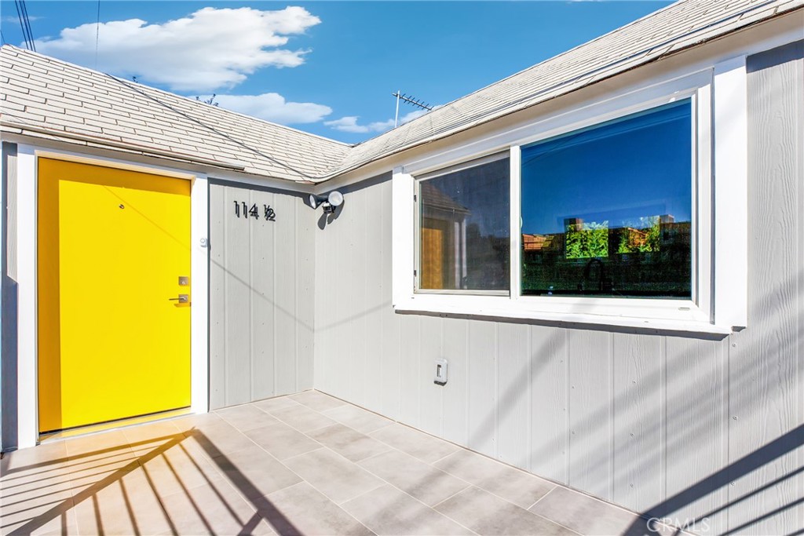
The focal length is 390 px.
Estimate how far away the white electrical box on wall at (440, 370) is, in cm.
311.3
